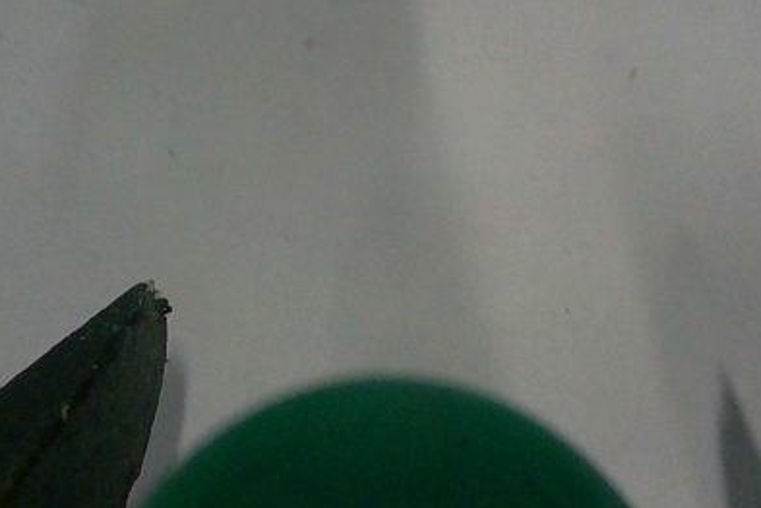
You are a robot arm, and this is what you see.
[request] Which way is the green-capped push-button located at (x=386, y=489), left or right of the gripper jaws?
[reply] left
